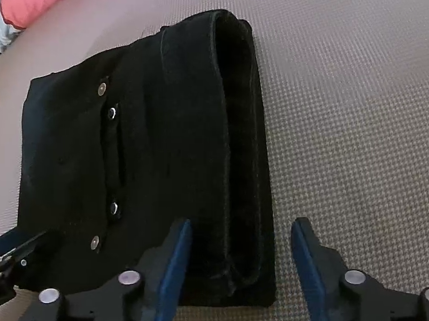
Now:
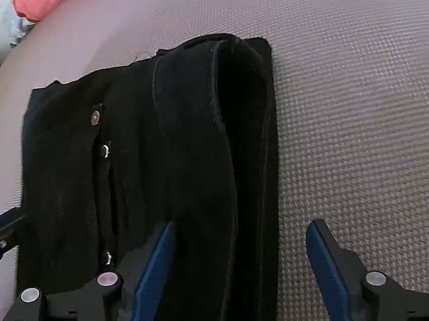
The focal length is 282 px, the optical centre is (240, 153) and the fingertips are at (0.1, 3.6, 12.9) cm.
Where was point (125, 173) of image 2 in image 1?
[136, 126]
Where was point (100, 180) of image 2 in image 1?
[108, 139]
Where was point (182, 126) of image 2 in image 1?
[187, 82]
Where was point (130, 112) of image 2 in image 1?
[139, 76]
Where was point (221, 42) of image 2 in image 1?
[217, 12]
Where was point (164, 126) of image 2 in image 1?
[171, 84]
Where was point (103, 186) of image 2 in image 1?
[111, 145]
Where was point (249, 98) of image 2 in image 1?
[242, 61]
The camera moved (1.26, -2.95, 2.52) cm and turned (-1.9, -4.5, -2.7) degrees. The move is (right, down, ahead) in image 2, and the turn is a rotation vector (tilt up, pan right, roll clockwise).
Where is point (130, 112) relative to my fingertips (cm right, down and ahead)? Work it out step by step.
Same point in image 1: (139, 76)
Lens distortion: too large to triangulate
Depth: about 15.3 cm
Right of the camera: about -6.3 cm
Down from the camera: about -2.4 cm
From the fingertips = (right, down, depth) - fingertips = (-6.3, -2.4, 15.3) - (0.1, 3.6, 12.9) = (-6.4, -6.0, 2.4) cm
Between the fingers? no
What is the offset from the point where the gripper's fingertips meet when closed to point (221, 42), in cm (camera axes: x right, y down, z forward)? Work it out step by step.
Same point in image 1: (217, 12)
Lens distortion: too large to triangulate
Depth: about 13.5 cm
Right of the camera: about -1.0 cm
Down from the camera: about -5.6 cm
From the fingertips = (right, down, depth) - fingertips = (-1.0, -5.6, 13.5) - (0.1, 3.6, 12.9) = (-1.1, -9.2, 0.6) cm
Between the fingers? no
